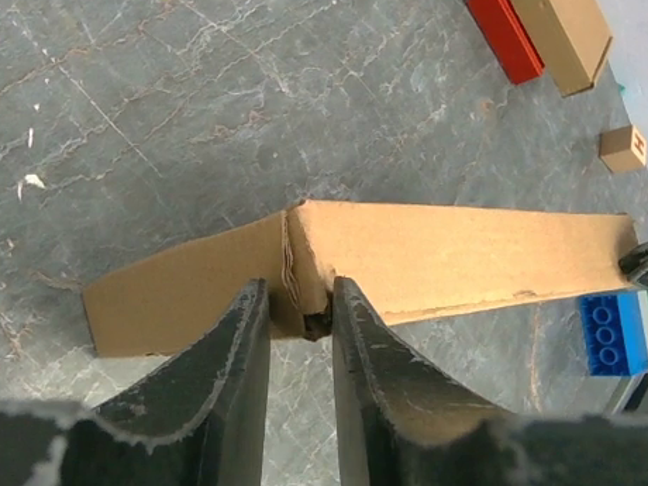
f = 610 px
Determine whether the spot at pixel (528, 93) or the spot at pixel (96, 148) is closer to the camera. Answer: The spot at pixel (96, 148), it seems.
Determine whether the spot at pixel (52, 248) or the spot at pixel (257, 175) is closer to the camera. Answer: The spot at pixel (52, 248), it seems.
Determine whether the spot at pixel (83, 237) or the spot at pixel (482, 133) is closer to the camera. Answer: The spot at pixel (83, 237), it seems.
